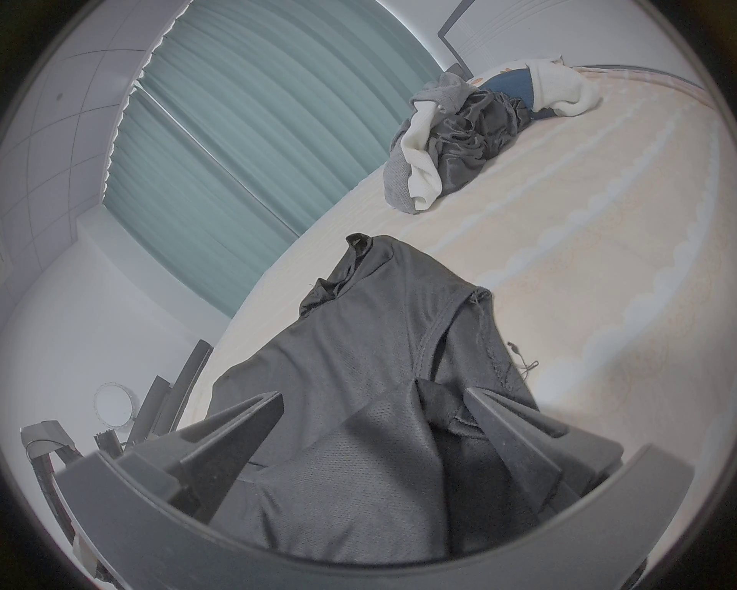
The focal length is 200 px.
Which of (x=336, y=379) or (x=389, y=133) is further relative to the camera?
(x=389, y=133)

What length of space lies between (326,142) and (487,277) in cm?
157.9

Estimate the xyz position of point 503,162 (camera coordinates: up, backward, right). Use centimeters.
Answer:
(17.7, -20.4, 18.1)

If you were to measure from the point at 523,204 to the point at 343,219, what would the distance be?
531mm

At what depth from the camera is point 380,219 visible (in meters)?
0.360

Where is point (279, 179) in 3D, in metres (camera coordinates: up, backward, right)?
(0.916, -1.357, -0.697)

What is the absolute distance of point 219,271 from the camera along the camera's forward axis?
74.51 inches

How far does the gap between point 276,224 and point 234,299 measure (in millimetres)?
1206

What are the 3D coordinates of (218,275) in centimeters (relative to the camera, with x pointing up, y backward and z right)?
(22.0, -192.8, -169.3)

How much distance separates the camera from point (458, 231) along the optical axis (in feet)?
0.601

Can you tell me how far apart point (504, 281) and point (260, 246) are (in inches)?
79.03

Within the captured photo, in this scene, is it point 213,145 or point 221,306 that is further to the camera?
point 221,306

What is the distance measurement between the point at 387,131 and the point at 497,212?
1.481 meters

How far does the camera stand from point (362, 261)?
27.3 cm

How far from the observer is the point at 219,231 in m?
1.600

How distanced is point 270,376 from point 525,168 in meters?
0.419

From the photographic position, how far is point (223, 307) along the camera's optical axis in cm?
224.8

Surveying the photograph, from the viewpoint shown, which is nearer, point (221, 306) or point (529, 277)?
point (529, 277)

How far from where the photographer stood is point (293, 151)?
123.3 cm

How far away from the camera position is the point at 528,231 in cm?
12.4

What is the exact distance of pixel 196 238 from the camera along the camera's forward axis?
1629 millimetres

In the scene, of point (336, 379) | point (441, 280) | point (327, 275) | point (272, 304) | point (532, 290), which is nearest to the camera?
point (532, 290)

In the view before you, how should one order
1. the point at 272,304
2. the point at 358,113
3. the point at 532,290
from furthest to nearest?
the point at 358,113
the point at 272,304
the point at 532,290
